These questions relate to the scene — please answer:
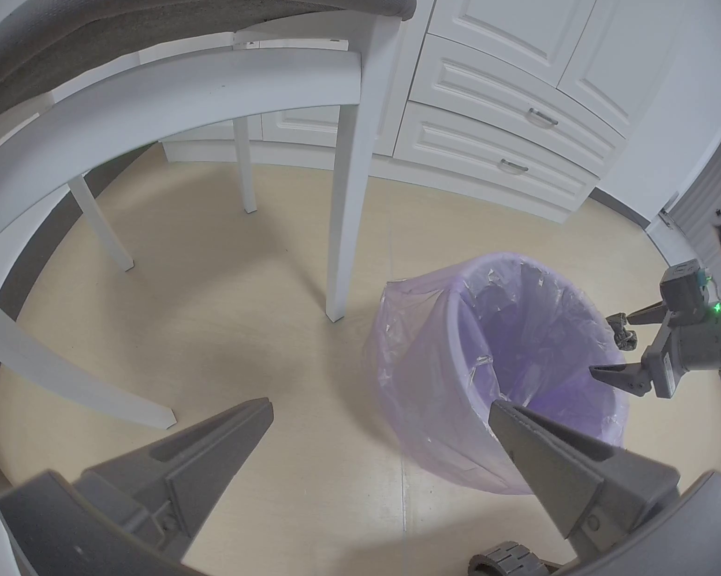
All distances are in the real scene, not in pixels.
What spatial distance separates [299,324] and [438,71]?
682 mm

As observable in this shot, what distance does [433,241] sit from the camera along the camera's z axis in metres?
0.61

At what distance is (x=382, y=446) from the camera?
1.056 ft

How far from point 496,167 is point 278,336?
80.0 centimetres

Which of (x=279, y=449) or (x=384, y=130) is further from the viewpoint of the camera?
(x=384, y=130)

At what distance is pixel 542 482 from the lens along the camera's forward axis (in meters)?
0.05

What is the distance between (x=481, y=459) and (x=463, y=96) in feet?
2.50

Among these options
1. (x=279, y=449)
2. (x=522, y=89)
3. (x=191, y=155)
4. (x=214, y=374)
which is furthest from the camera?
(x=191, y=155)

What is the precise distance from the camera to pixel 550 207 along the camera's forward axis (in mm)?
763

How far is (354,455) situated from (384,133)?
765 mm

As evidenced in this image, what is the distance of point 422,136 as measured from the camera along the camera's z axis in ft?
2.03

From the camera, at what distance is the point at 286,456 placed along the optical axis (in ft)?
0.98

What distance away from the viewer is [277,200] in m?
0.62

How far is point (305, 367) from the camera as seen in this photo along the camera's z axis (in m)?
0.38

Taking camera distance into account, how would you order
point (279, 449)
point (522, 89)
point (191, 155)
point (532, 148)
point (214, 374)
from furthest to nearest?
1. point (191, 155)
2. point (532, 148)
3. point (522, 89)
4. point (214, 374)
5. point (279, 449)

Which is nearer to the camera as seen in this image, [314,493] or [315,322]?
[314,493]

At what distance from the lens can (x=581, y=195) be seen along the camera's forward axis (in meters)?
0.68

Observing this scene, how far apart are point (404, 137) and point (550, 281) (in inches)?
23.26

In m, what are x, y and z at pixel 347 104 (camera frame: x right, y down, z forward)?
(-0.012, -0.134, 0.150)

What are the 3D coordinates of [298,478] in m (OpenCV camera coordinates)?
(-0.091, 0.267, 0.282)

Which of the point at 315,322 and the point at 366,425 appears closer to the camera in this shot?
the point at 366,425

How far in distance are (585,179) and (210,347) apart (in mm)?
1220

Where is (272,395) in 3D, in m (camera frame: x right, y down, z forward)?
(-0.139, 0.166, 0.346)
